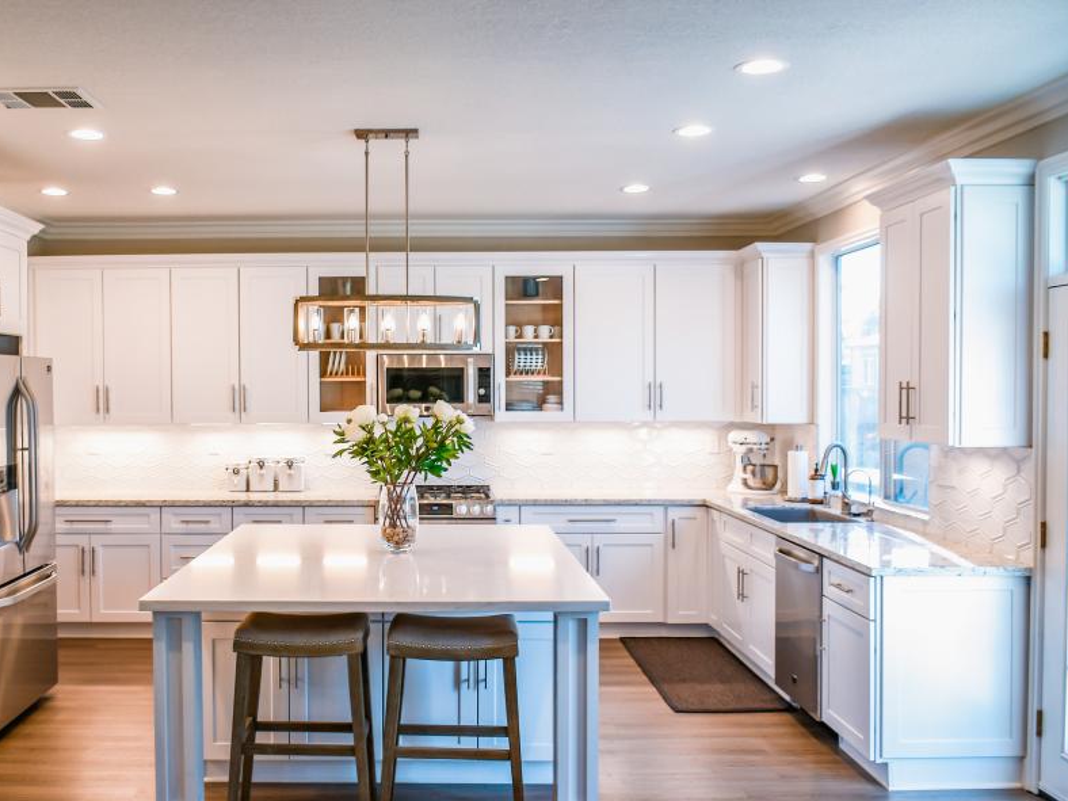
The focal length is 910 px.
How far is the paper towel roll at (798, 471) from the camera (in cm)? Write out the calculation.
Endpoints: (799, 448), (797, 500)
Actual size ≈ 30.9 cm
Size in the image = √((799 − 797)² + (500 − 448)²) = 52 px
Depth = focal length × actual size / size in the image = 910 × 30.9 / 52 = 540.8 cm
